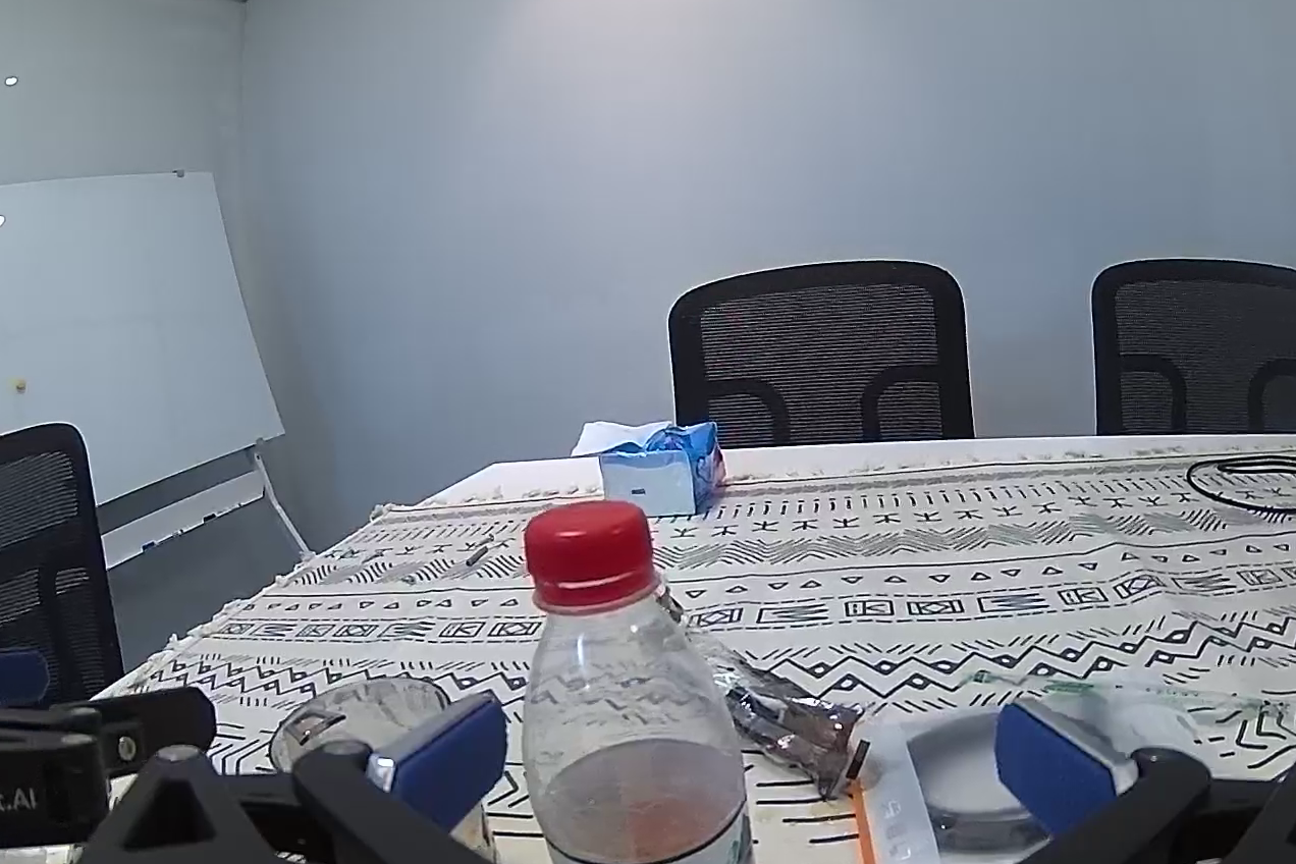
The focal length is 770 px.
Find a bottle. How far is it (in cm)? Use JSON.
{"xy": [641, 726], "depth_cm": 19.5}
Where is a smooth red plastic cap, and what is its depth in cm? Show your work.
Location: (590, 553)
Edge pixels: (526, 568), (652, 545)
Span in the image = √((652 - 526)² + (568 - 545)²) = 128 px
Physical span ≈ 3.4 cm
Distance from the camera = focal length · physical span / span in the image = 770 · 3.4 / 128 = 20.5 cm
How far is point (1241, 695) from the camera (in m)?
0.36
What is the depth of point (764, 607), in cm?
57.1
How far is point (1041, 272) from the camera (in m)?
1.63
